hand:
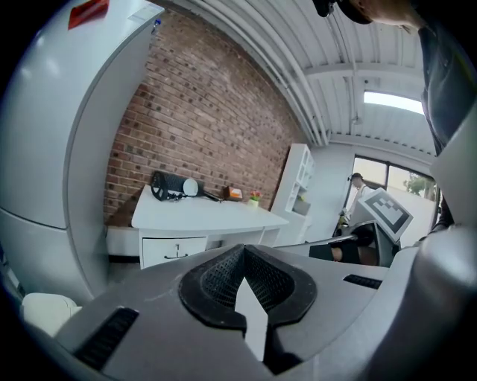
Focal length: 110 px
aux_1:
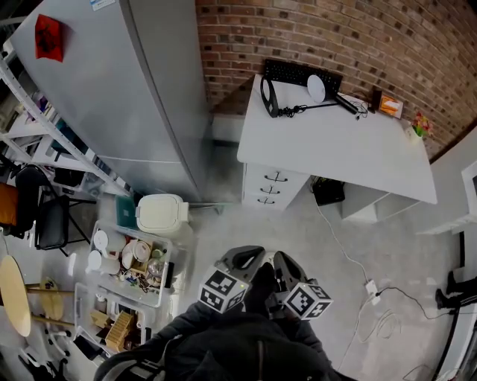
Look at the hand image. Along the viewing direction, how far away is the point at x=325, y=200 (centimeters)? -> 229 centimetres
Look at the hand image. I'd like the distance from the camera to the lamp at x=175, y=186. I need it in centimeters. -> 83 centimetres
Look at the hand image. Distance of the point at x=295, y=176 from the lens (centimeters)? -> 167 centimetres
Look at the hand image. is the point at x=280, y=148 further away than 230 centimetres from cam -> no
